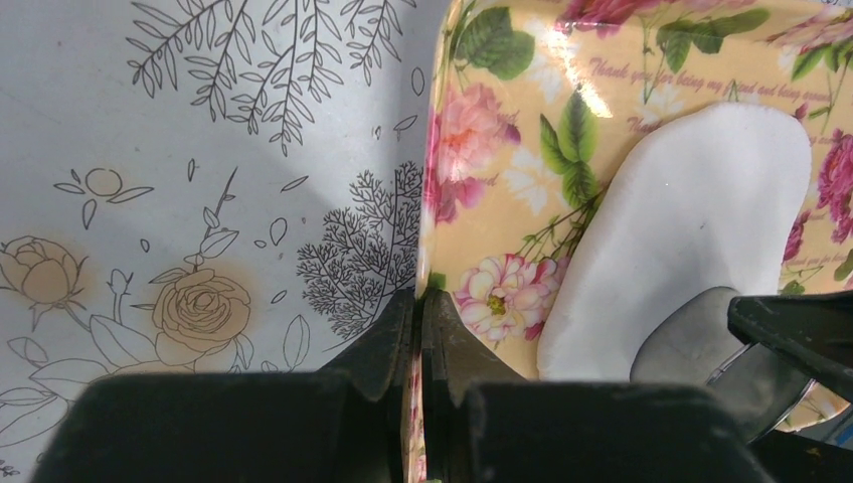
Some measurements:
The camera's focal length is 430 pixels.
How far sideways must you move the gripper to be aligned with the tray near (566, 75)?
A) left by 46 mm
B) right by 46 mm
B
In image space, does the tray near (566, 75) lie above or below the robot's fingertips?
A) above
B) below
A
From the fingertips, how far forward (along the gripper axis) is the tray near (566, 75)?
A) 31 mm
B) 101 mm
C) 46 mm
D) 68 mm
C
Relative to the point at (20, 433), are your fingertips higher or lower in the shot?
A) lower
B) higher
B
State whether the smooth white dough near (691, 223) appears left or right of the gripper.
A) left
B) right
B
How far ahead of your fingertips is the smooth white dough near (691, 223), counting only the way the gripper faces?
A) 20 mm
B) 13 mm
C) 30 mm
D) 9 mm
C
